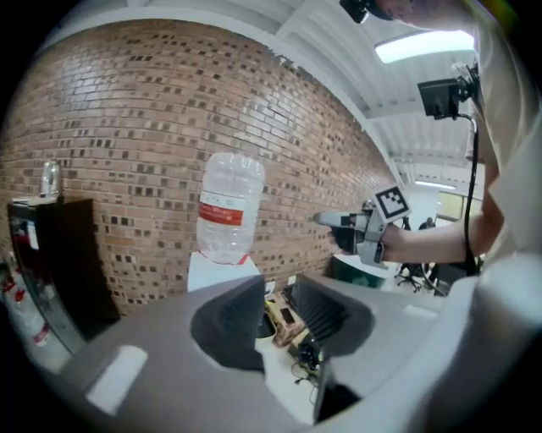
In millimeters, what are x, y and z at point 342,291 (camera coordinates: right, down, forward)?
(41, 48, 67)

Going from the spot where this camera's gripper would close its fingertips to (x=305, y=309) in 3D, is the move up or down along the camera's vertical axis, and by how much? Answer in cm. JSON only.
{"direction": "down", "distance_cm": 3.0}

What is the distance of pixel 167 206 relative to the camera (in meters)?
0.590

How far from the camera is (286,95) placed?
2.561ft

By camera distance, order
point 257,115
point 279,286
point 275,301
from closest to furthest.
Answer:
point 257,115 < point 275,301 < point 279,286

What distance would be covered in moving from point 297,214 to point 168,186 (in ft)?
3.093

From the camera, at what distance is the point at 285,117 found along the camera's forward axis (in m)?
0.827

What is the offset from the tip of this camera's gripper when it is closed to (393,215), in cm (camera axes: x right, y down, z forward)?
(20.1, -5.3, 7.0)

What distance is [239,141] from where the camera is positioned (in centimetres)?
71.6

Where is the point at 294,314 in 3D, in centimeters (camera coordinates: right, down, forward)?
(15.0, 81.3, 88.4)

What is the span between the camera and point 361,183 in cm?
159.0

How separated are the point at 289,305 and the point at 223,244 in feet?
3.005

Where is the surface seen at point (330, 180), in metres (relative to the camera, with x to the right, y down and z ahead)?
(0.557, -0.350, 1.220)

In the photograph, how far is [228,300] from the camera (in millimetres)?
68

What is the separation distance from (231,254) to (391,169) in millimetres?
3614

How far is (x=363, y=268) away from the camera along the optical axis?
1066 millimetres

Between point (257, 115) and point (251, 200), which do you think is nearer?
point (251, 200)

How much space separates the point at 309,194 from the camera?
1104 millimetres

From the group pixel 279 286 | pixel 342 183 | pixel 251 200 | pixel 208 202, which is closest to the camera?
pixel 208 202

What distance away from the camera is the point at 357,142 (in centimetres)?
137.7

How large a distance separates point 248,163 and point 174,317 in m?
0.445

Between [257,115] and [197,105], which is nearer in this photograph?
[197,105]

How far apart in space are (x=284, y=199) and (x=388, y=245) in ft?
2.707

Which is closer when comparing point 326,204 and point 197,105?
point 197,105

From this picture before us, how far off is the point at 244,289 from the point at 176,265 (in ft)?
2.896

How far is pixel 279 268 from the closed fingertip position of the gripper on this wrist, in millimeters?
1091

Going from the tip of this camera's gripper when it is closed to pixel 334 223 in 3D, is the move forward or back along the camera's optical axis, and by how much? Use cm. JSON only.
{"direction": "forward", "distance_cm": 12.9}
